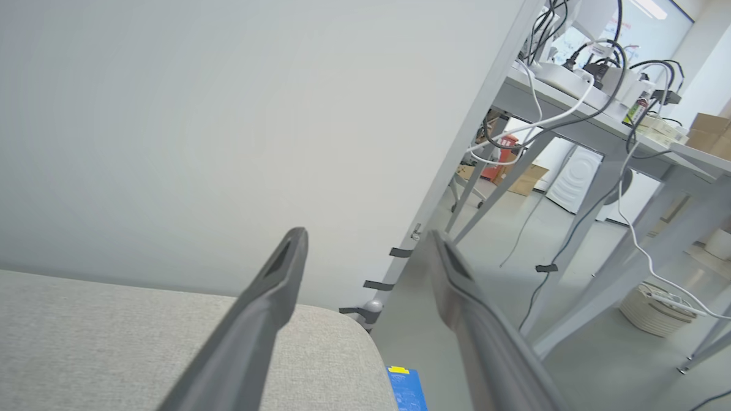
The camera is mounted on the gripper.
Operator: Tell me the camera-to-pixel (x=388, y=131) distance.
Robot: 48.1 centimetres
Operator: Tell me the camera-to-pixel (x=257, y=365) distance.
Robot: 6.7 centimetres
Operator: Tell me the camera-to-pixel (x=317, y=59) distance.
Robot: 40.8 centimetres
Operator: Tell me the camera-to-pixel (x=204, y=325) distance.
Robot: 33.5 centimetres
